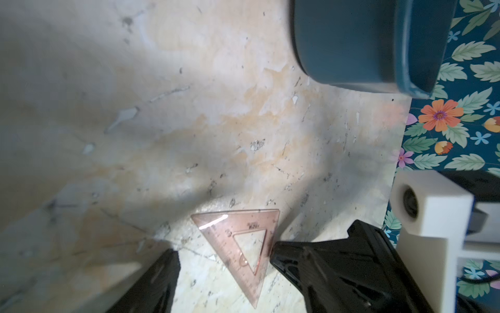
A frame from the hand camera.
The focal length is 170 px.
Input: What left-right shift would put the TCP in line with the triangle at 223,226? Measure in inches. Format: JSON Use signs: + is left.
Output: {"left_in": 0.5}
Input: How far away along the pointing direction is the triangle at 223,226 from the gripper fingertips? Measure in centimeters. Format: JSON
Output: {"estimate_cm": 2.0}
